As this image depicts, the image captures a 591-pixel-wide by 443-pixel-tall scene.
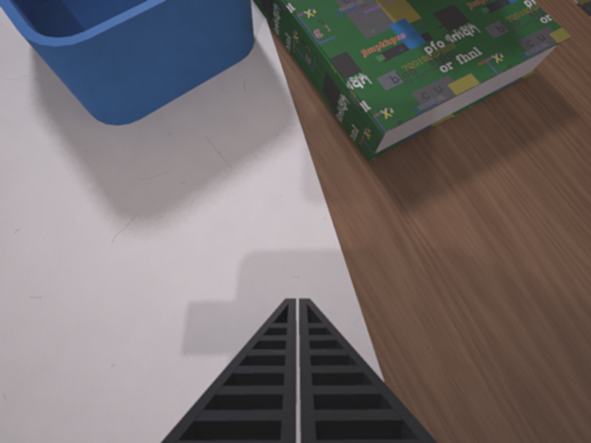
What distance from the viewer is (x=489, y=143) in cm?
19.5

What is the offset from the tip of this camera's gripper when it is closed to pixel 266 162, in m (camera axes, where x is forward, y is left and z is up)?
(0.045, 0.017, 0.069)

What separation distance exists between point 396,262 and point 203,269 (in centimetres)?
9.6

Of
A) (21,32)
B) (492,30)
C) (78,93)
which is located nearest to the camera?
(21,32)

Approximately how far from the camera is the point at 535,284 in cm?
17.0

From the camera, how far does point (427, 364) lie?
0.509ft

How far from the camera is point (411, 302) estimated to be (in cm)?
16.4

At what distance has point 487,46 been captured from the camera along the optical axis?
0.179m

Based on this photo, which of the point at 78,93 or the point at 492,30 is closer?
the point at 78,93

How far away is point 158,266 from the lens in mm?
162

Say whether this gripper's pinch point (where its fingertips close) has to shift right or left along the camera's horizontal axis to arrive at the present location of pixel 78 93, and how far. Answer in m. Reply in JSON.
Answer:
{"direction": "left", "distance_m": 0.106}

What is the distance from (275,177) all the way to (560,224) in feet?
0.514

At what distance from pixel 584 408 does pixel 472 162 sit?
0.129m

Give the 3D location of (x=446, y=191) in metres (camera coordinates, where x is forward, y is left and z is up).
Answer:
(0.184, -0.083, 0.017)

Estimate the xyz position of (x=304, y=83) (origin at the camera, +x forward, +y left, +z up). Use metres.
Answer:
(0.203, -0.006, 0.084)

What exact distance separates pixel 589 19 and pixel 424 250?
0.216 meters

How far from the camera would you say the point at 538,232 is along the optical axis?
17.9 centimetres

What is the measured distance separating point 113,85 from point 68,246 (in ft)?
0.266

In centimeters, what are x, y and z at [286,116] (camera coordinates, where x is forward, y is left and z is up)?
(19.2, 0.5, 6.1)

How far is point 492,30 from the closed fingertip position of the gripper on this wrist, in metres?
0.184

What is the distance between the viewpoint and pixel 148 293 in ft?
0.516

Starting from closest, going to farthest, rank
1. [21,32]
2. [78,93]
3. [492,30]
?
[21,32], [78,93], [492,30]

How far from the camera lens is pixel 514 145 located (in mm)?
196

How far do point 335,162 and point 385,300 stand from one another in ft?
0.259
